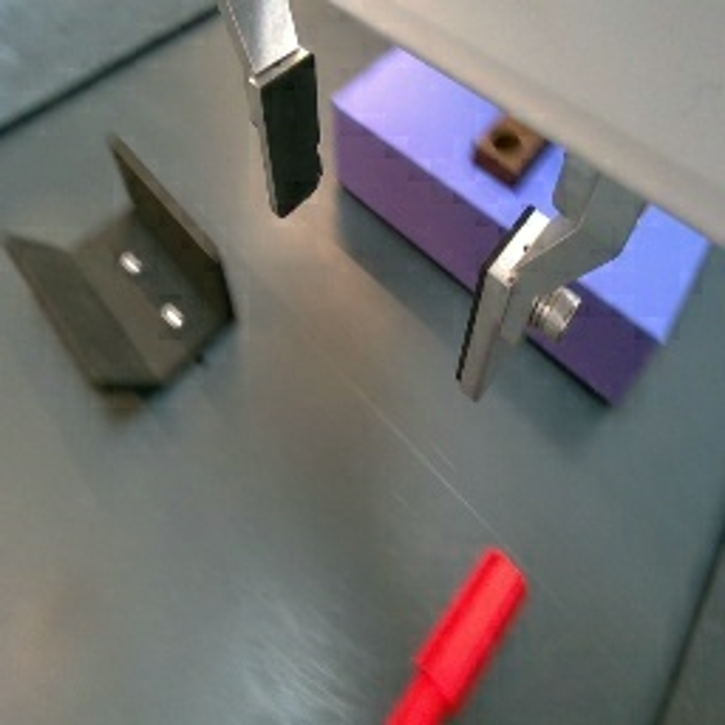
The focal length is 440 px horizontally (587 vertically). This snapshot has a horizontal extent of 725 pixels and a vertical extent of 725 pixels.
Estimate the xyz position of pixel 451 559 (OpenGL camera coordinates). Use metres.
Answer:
(0.050, -0.077, -0.228)

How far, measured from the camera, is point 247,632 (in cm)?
21.2

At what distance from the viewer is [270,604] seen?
21.8 centimetres

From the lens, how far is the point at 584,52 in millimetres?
56

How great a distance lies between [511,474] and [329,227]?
18.2 cm

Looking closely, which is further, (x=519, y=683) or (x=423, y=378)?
(x=423, y=378)

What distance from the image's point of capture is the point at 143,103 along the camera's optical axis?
0.40m

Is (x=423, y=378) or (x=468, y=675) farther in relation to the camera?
(x=423, y=378)

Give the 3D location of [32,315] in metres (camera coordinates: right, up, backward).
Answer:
(-0.216, 0.023, -0.293)

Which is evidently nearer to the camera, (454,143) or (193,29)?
(454,143)

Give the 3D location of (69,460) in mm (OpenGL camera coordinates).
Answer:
(-162, -42, -250)

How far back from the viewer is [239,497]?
241 millimetres

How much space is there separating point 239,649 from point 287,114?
180 millimetres

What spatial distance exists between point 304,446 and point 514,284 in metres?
0.17

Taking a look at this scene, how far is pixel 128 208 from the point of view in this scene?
0.33m

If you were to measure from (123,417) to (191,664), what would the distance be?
11.6 centimetres

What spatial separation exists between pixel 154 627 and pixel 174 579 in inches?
0.71

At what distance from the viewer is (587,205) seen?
0.09m

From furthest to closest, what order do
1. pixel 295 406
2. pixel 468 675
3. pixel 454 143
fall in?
pixel 454 143 > pixel 295 406 > pixel 468 675

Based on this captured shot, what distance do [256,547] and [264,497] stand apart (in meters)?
0.02

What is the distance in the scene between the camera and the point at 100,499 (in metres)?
0.24

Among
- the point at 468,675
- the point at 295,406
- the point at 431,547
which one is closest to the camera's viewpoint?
the point at 468,675

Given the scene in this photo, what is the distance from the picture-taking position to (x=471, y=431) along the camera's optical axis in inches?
10.18
